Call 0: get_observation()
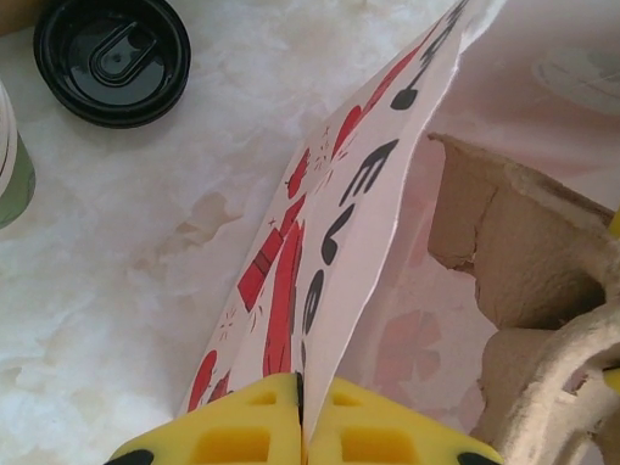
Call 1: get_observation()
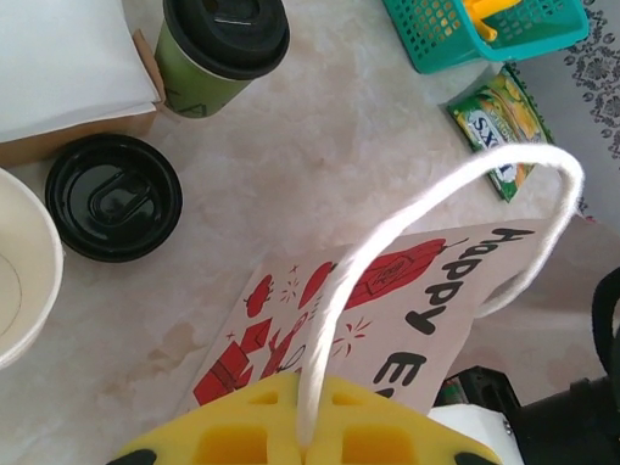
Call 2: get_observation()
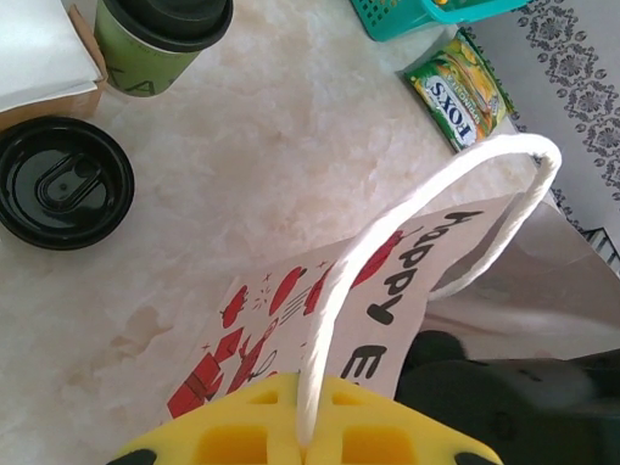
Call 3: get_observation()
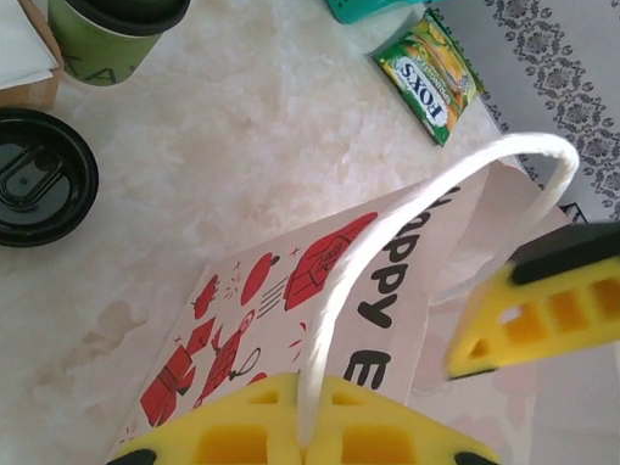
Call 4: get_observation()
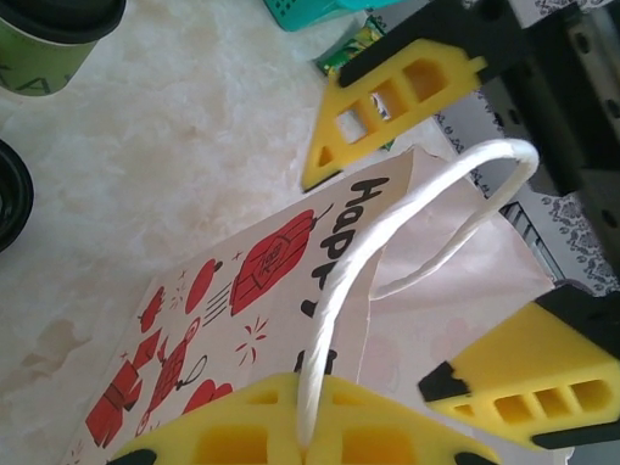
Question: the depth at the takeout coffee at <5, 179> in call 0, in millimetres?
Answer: 200 millimetres

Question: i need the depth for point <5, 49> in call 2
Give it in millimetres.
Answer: 302 millimetres

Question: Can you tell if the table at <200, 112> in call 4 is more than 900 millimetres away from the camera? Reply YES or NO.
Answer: NO

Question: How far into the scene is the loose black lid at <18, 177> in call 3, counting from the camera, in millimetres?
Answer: 314 millimetres

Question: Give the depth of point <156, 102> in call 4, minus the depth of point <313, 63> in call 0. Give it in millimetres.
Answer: 61 millimetres

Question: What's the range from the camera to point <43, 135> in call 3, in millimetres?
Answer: 318 millimetres

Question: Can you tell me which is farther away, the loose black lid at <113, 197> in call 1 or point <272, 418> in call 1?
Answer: the loose black lid at <113, 197> in call 1

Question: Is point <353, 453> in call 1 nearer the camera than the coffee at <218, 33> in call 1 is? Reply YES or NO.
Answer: YES

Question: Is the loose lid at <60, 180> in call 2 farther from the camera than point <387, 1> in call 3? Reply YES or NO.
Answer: NO

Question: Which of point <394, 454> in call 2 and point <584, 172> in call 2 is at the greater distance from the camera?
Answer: point <584, 172> in call 2

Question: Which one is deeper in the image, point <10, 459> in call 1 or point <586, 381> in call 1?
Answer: point <10, 459> in call 1

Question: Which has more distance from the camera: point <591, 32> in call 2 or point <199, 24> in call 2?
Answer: point <591, 32> in call 2

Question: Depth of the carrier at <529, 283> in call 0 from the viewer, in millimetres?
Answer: 137 millimetres

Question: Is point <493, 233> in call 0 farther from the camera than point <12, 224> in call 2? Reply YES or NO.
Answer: NO

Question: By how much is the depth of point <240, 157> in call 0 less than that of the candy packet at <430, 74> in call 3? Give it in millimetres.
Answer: 252 millimetres

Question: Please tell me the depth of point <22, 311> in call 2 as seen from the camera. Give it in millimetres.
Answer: 314 millimetres

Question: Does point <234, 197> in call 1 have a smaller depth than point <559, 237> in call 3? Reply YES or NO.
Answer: NO

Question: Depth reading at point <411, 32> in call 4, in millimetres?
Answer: 130 millimetres

